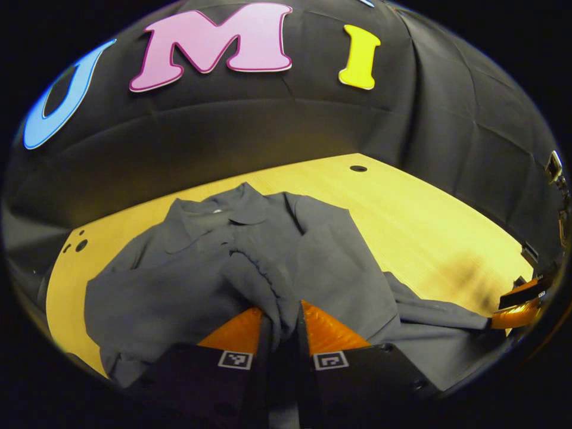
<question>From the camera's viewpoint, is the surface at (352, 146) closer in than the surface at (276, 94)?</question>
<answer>no</answer>
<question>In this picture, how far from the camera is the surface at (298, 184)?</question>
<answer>about 464 millimetres</answer>
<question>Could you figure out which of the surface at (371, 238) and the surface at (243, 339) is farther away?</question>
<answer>the surface at (371, 238)</answer>
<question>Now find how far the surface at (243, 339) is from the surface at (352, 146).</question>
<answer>about 697 millimetres</answer>
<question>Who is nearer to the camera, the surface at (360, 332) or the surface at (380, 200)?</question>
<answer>the surface at (360, 332)</answer>
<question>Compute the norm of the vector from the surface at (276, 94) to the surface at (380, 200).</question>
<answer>about 375 millimetres</answer>
